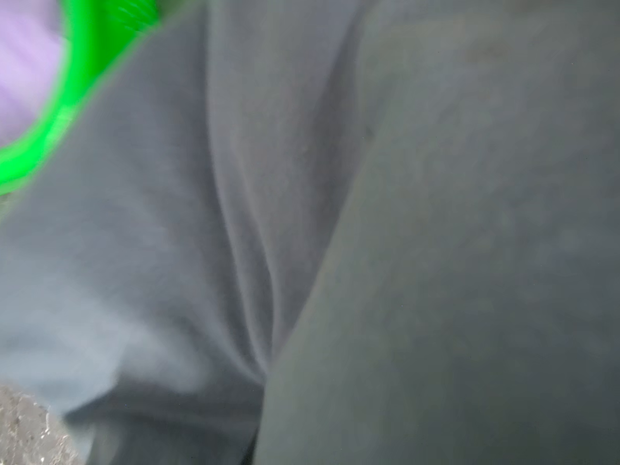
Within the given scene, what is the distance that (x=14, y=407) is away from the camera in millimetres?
291

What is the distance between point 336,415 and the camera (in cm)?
5.3

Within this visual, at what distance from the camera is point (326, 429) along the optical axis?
54 mm

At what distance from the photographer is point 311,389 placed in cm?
5.8

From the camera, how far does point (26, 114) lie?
19.2 cm

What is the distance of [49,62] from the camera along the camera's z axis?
6.60 inches

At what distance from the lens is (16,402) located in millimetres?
289

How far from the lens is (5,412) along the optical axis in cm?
29.5
